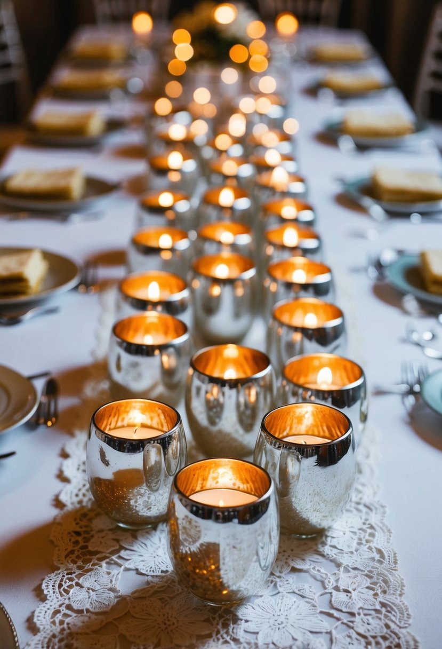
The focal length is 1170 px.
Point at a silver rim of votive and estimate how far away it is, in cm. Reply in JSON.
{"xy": [132, 442], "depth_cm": 83.9}
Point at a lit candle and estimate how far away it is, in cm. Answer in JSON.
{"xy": [223, 498], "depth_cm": 84.0}
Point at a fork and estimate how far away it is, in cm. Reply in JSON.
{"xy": [412, 381], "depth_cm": 109.2}
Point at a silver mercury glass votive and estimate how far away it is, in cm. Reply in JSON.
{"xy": [223, 529], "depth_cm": 77.7}
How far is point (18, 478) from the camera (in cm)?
94.5
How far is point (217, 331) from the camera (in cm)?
113.8
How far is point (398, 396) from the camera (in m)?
1.071
